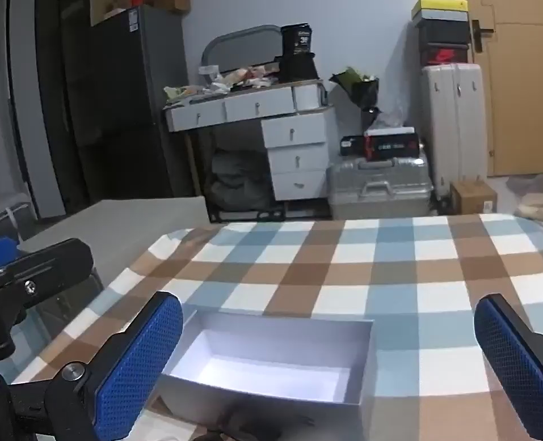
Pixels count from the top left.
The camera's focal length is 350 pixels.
camera to the point at (390, 436) distance pls
In inches, please. Leave out the unit. 9.1
Check whether the distance from the camera to the point at (279, 179) is below 100 in. yes
how far away is the point at (399, 112) from the camera in this shot
In inches, please. Leave out the unit. 66.6
What depth does the camera see the point at (531, 275) at, in inches? Leave out the unit. 14.3
If you measured straight from the point at (390, 436) to the point at (399, 112) with a ruler, what would you get, in inches? Leave out the unit. 68.3
What's the camera depth reading for the point at (89, 147), in inches? Leave out the unit. 93.3
I want to know how far the point at (419, 321) is from the camera. In inches, please. Leave out the unit. 14.0
